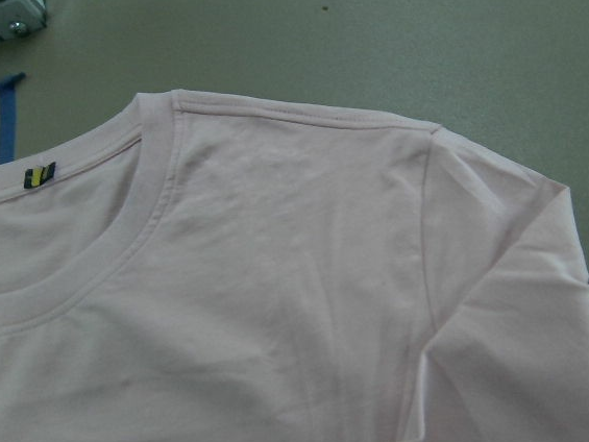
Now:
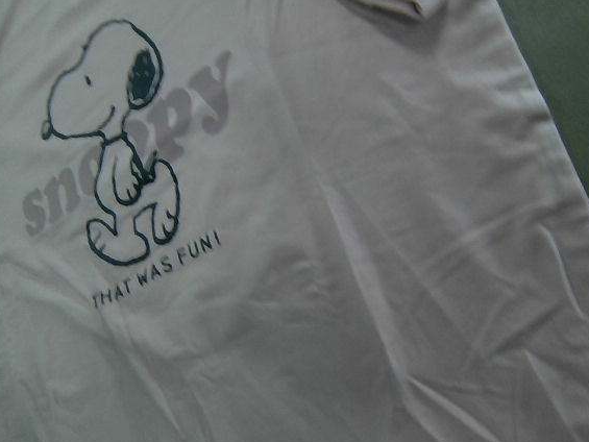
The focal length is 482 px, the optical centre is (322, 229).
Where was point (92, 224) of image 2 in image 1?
out of view
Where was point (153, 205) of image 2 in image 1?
out of view
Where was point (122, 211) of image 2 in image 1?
out of view
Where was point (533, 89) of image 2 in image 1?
out of view
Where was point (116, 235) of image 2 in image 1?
out of view
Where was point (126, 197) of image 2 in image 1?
out of view
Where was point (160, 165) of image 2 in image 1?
out of view
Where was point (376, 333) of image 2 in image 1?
out of view
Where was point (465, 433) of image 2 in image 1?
out of view
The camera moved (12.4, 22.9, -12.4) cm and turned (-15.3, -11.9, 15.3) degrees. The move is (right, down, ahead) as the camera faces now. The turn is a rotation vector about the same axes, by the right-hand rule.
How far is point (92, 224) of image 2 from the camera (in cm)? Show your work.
Same point in image 1: out of view, so can't triangulate
Depth by eye ≈ 33.6 cm
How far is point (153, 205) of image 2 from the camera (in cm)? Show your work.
Same point in image 1: out of view, so can't triangulate
Depth by eye ≈ 31.3 cm
